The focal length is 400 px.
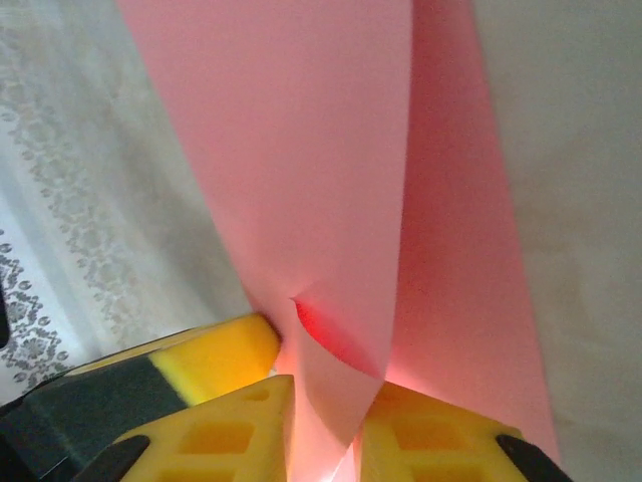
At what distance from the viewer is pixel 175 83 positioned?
0.122m

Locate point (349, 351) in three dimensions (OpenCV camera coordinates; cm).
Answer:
(0.8, 2.9, 10.7)

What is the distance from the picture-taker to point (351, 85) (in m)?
0.074

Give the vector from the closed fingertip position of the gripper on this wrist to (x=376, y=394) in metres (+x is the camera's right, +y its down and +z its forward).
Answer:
(0.011, -0.005, -0.014)

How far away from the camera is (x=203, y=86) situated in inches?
4.37

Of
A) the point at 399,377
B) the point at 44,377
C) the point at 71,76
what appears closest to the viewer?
the point at 399,377

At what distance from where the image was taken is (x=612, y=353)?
6.1cm

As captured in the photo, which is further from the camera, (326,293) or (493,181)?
(326,293)

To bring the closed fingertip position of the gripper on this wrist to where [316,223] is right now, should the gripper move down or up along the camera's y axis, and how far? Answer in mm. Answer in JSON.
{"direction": "up", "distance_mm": 41}

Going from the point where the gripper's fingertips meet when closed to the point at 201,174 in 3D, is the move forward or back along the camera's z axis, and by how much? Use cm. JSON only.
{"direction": "forward", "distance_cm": 4.0}

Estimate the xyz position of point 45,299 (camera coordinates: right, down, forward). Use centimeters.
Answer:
(-41.4, 8.2, 58.7)

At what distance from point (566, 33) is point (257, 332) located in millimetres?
112

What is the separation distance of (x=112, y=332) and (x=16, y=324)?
12.8 centimetres

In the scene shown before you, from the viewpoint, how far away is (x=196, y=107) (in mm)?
118

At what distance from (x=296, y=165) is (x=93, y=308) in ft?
2.132

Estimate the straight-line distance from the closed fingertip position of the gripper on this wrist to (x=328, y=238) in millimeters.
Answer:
37

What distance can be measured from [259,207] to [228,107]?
28 millimetres

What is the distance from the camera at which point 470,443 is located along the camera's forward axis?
6.1 centimetres

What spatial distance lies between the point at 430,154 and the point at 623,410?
5.2 centimetres

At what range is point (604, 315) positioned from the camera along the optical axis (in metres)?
0.059

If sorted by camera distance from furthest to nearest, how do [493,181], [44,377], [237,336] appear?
1. [44,377]
2. [237,336]
3. [493,181]

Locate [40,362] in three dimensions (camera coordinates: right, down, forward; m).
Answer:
(-0.415, 0.172, 0.577)

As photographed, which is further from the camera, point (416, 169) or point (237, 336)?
point (237, 336)

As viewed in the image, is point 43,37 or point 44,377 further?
point 44,377

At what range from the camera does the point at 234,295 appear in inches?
6.05

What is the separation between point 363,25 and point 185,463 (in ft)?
0.248

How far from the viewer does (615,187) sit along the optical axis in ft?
0.171
